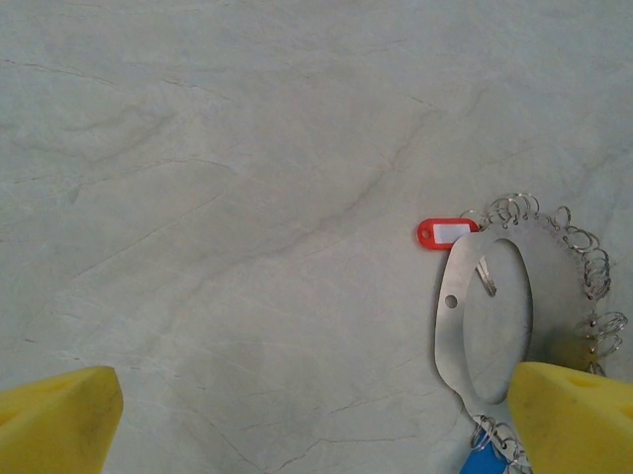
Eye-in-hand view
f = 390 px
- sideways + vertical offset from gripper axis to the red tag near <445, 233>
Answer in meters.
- It's 0.097 meters right and 0.047 meters down in the gripper's frame.
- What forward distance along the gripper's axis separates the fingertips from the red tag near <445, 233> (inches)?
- The red tag near <445, 233>: 7.3 inches.
